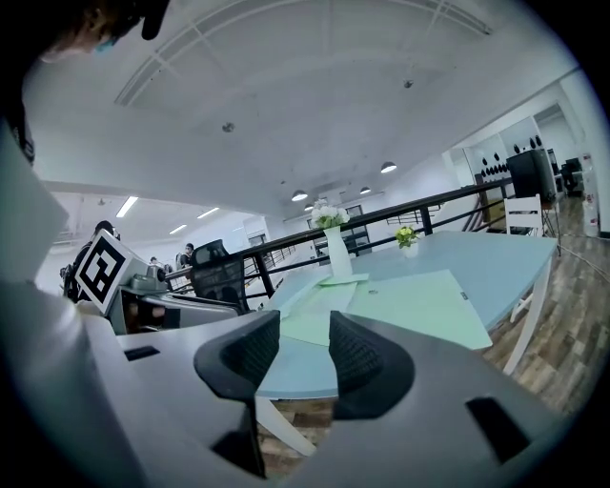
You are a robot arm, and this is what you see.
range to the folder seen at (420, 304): 1.0 ft
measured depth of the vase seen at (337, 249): 2.1 ft
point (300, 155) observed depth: 12.5 ft
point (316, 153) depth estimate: 12.7 ft
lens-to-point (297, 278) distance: 2.7 ft
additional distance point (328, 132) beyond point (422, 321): 9.5 ft
